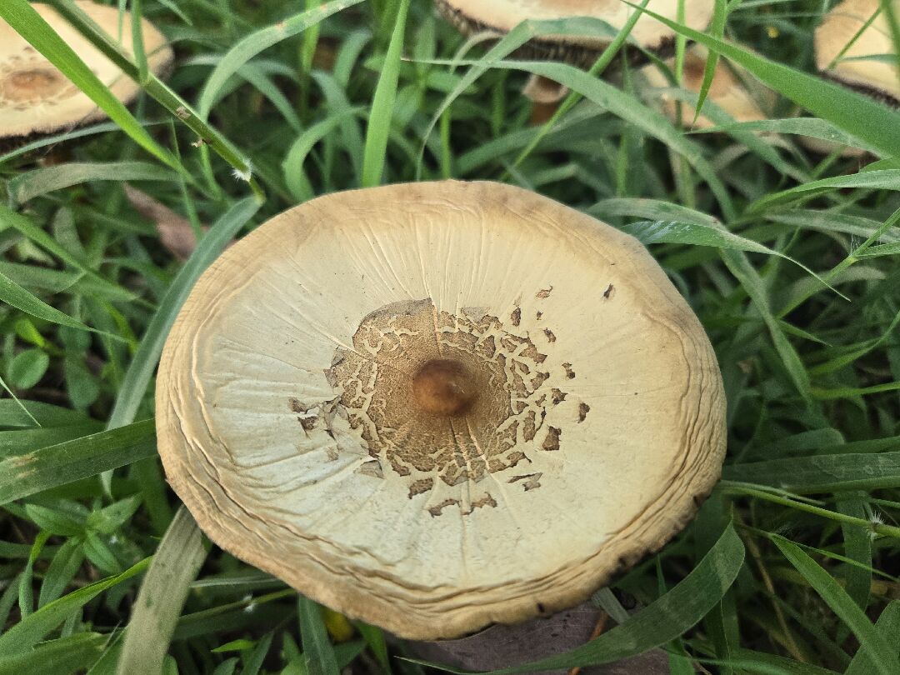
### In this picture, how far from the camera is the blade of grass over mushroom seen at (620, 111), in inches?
Around 9.4 in

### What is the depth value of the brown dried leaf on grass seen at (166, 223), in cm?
Around 28.1 cm

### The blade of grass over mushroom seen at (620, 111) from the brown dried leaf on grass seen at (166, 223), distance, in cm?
Around 14.1 cm

